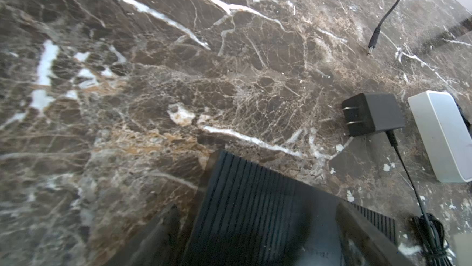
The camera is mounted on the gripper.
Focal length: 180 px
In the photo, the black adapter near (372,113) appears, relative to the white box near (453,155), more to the left.
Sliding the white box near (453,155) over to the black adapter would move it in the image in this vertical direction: up.
